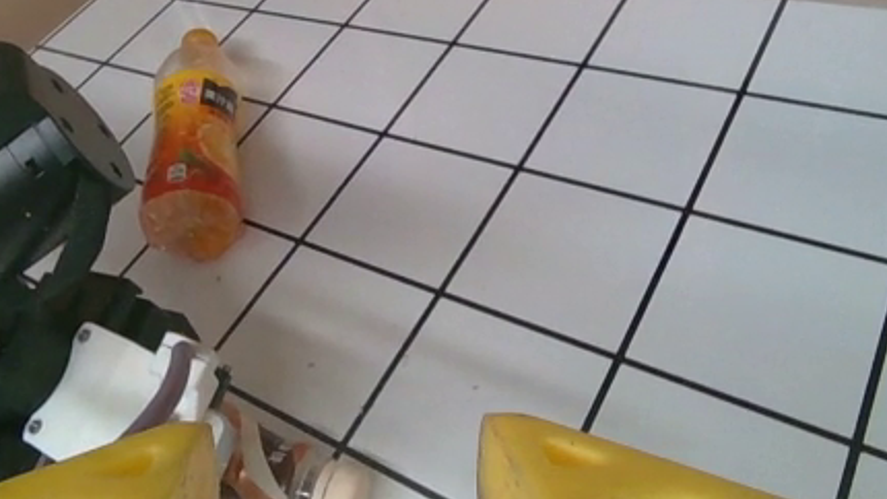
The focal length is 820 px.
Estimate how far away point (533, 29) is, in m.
0.588
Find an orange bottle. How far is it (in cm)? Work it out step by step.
Location: (192, 178)
Edges: (153, 145), (236, 145)
Span in the image = 236 - 153 = 83 px
Real span ≈ 5.2 cm
Distance = focal length × real span / span in the image = 820 × 5.2 / 83 = 51.4 cm
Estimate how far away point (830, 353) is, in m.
0.363
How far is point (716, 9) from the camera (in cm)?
54.7
